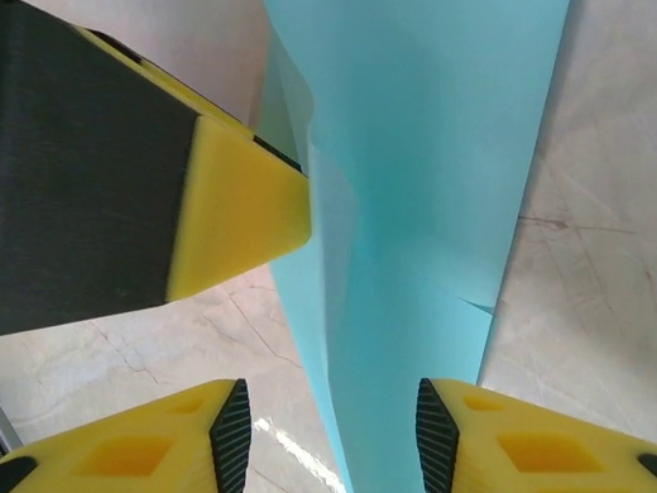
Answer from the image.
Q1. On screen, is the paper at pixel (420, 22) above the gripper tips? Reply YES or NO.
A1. YES

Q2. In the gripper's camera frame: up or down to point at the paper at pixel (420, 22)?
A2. up

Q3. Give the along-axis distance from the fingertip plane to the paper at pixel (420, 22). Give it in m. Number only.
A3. 0.068

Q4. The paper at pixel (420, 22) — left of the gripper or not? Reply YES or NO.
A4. NO

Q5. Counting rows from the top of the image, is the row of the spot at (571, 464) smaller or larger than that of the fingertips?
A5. larger

